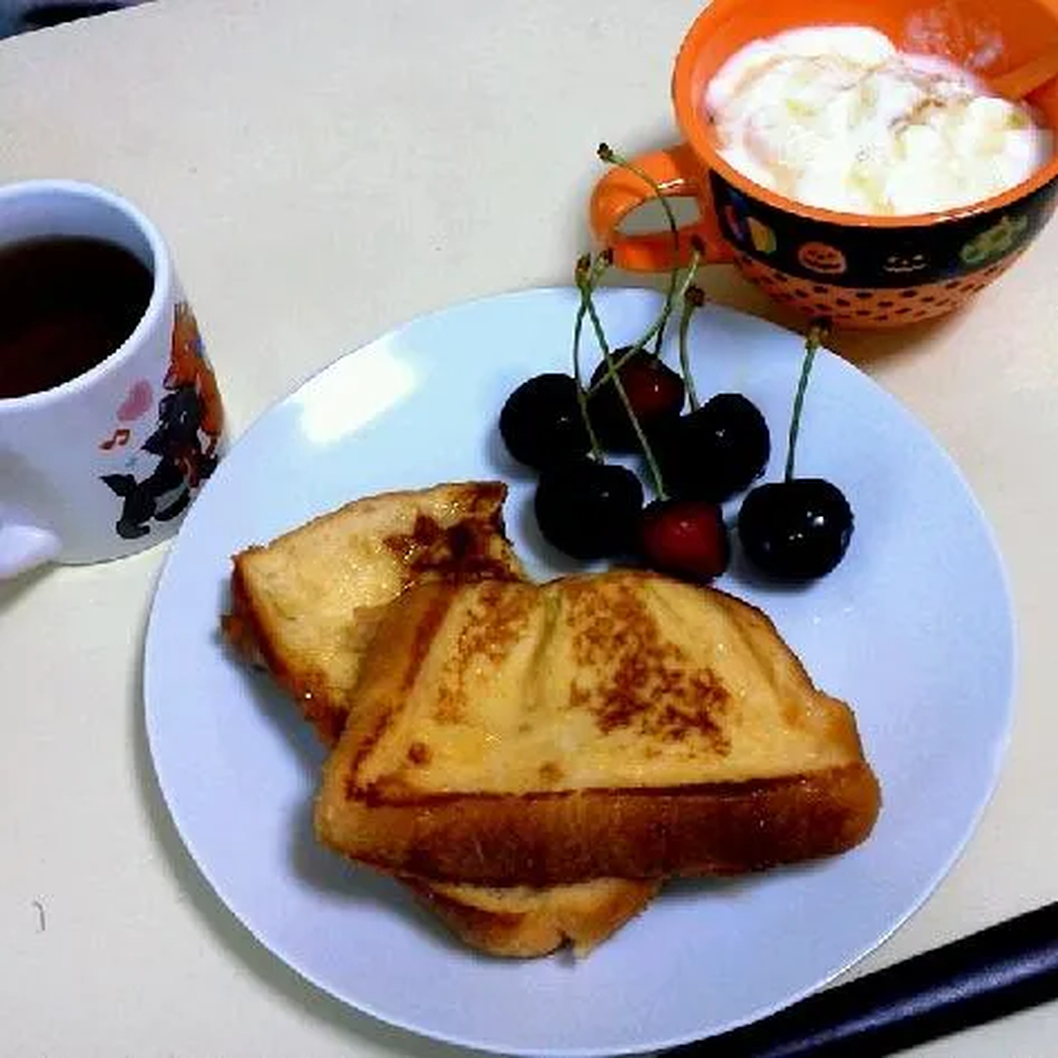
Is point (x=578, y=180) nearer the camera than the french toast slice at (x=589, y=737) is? No
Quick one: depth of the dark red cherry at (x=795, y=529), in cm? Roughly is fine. That's 51 cm.
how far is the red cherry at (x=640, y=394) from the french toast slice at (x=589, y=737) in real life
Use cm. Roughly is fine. approx 9 cm
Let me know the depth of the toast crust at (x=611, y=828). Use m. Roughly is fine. Close to 0.47 m.
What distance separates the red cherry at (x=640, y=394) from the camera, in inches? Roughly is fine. Estimated at 21 in.
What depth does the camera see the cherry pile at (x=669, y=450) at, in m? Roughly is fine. Approximately 0.54 m.
